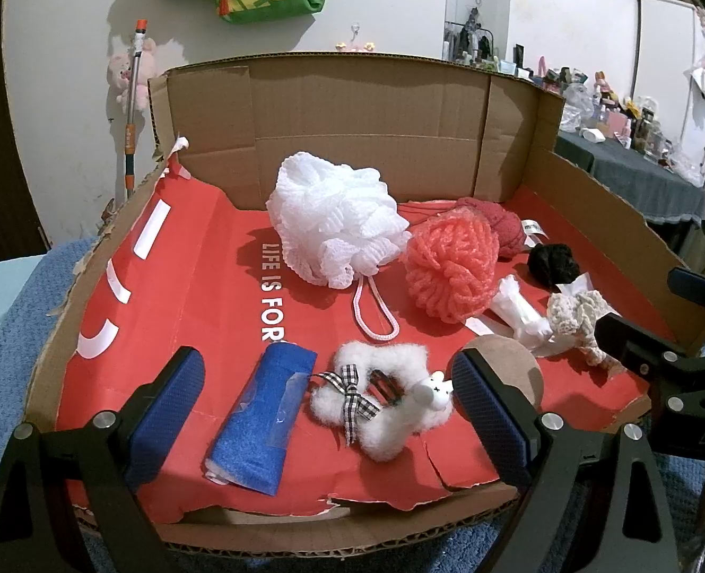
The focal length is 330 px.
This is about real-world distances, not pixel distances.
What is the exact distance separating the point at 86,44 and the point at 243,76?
111.7 centimetres

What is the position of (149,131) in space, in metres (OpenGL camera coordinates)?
(-0.710, 0.536, -0.895)

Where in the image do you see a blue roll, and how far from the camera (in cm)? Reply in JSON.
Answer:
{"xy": [263, 432], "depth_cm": 11.8}

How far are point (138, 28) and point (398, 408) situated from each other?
44.56 inches

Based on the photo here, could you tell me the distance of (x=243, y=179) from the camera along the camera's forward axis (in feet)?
0.849

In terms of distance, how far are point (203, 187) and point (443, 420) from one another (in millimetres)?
244

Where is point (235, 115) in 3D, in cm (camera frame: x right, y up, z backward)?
(-9.2, 13.5, -22.2)

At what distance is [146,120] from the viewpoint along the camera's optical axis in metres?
0.860

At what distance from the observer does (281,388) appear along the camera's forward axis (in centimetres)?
13.6

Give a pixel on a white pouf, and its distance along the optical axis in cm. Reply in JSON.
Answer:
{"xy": [334, 225], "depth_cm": 17.3}

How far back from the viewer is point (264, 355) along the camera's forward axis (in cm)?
15.4

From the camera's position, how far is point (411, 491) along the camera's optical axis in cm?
10.8

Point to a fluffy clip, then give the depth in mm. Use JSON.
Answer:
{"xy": [382, 405], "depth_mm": 135}

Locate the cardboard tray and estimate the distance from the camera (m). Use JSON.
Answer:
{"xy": [589, 188], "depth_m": 0.226}

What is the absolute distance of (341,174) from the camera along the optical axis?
0.186 m

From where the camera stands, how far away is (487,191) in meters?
0.314

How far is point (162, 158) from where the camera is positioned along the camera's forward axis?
0.654 ft

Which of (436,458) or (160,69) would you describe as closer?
(436,458)

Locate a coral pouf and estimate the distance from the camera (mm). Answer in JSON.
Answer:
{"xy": [451, 267], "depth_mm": 165}

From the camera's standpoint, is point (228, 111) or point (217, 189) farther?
point (217, 189)

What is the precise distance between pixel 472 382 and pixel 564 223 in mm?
252

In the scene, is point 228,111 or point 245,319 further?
point 228,111
